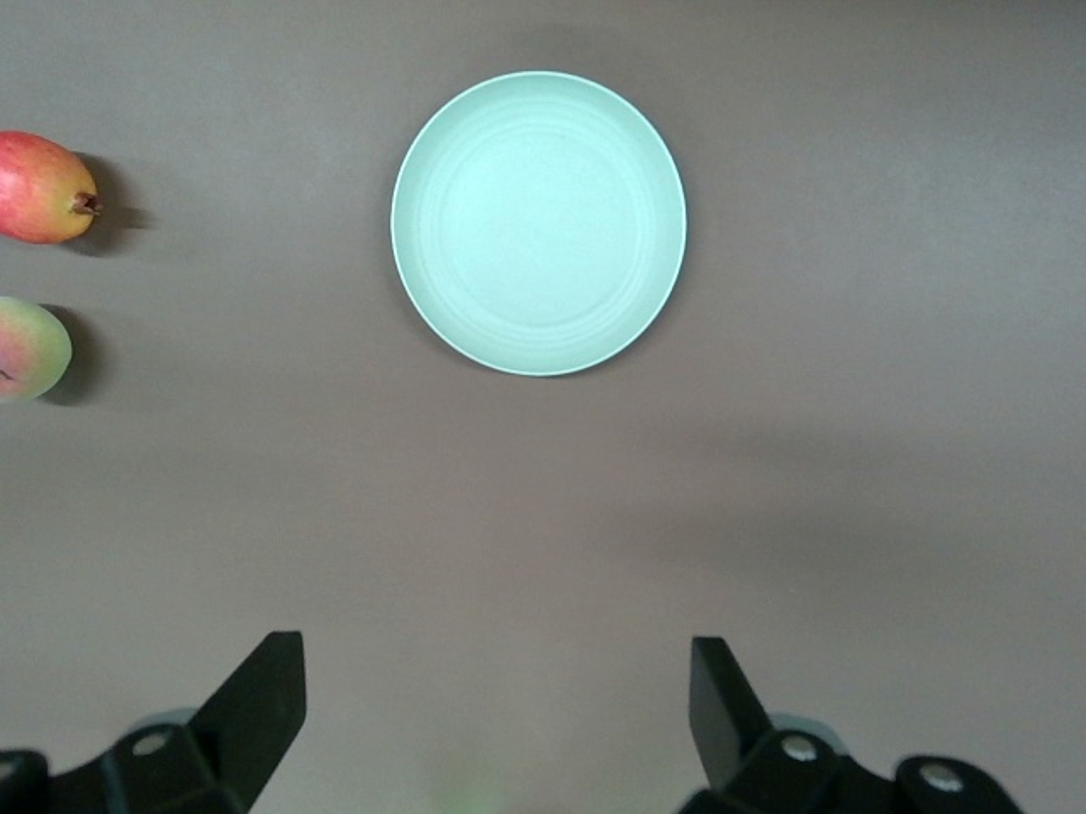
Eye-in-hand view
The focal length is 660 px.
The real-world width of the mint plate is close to 228mm.
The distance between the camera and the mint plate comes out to 519mm.
